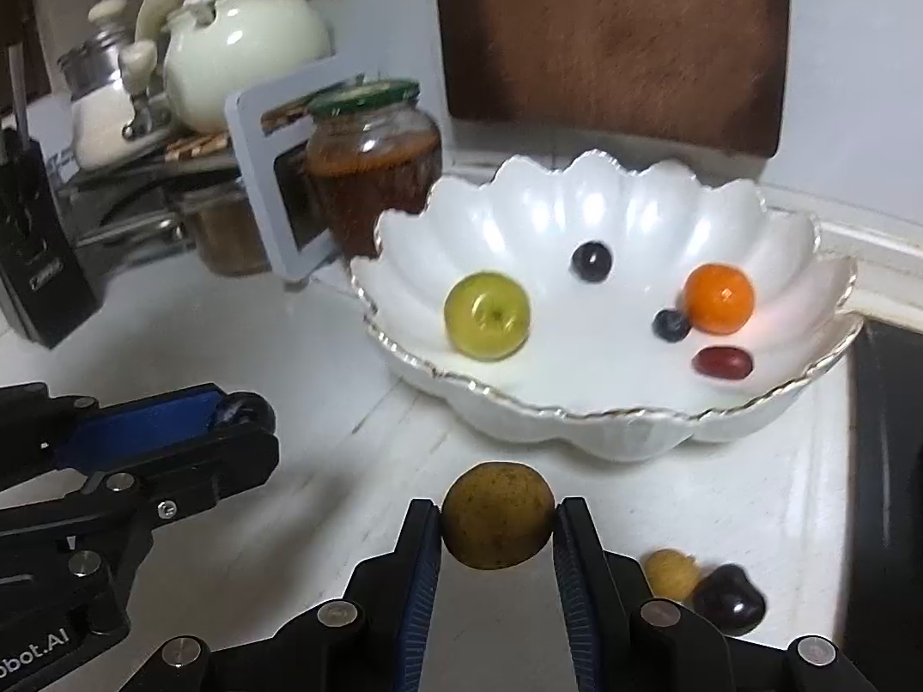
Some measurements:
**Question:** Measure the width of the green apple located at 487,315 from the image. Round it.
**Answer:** 5 centimetres

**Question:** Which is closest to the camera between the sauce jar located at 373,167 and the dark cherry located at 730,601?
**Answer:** The dark cherry

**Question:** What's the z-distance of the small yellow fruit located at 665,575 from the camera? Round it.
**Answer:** 18 centimetres

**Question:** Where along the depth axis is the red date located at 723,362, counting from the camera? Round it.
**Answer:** 27 centimetres

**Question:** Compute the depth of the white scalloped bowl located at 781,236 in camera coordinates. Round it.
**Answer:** 31 centimetres

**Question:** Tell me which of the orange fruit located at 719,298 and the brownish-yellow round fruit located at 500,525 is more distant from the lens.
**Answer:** The orange fruit

